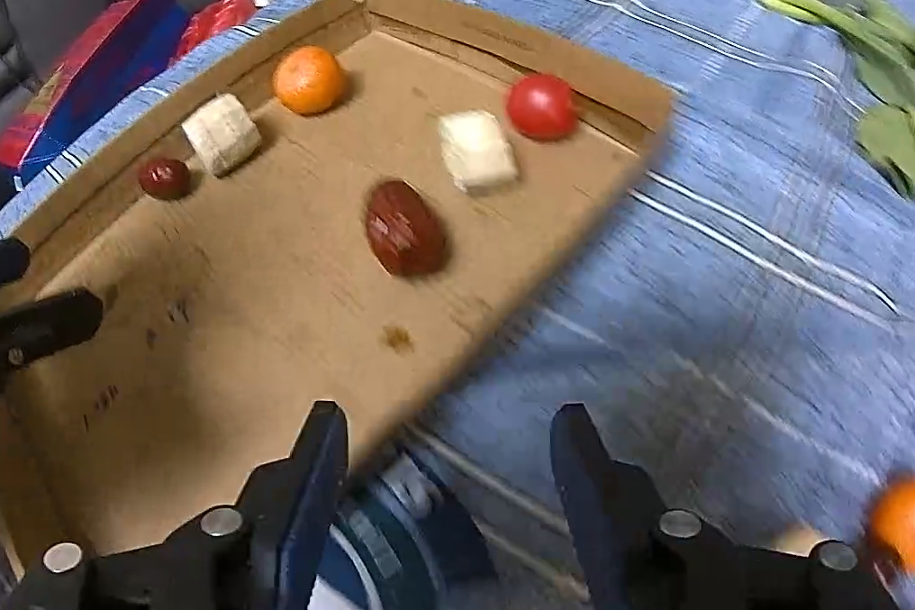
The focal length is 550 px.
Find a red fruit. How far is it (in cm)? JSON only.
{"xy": [541, 99], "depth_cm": 22.9}
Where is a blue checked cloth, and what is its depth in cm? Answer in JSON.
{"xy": [771, 332], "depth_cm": 18.3}
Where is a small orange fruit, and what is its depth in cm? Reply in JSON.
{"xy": [311, 75], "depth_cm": 25.7}
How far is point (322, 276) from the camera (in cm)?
21.8
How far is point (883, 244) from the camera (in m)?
0.20
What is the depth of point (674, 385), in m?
0.18
